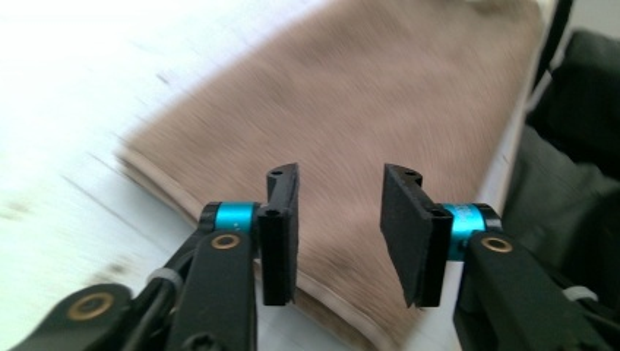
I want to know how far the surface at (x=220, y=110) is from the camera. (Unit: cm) Estimated at 21.0 centimetres.
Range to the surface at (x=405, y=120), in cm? Estimated at 24.9 centimetres.
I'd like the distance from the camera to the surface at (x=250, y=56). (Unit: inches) Close to 9.8 inches.
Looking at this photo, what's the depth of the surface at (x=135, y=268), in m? Close to 0.167 metres.
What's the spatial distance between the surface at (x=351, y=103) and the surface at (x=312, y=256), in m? Straight line: 0.131 metres.
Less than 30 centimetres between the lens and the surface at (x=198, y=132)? Yep.
